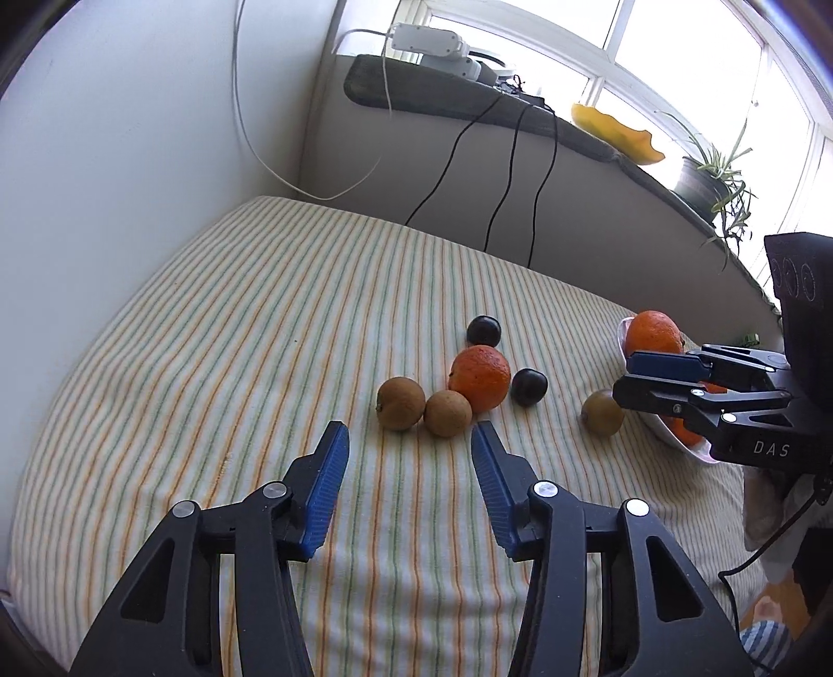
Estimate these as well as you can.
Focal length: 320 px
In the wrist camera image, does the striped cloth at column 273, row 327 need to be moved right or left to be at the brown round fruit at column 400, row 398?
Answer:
right
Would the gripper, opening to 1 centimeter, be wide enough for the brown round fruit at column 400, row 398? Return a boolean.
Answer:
False
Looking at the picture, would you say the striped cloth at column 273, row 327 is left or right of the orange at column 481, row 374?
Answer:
left
